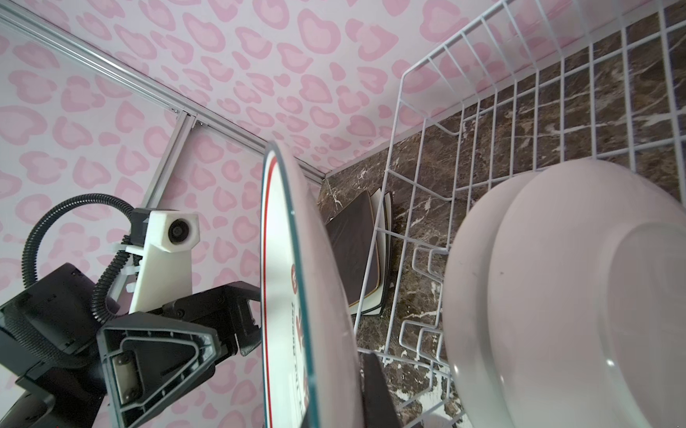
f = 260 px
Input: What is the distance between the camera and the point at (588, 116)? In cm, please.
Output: 28.9
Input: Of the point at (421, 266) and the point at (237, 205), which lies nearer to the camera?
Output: point at (421, 266)
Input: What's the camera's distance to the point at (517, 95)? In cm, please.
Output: 36.9
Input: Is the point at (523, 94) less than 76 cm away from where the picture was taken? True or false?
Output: true
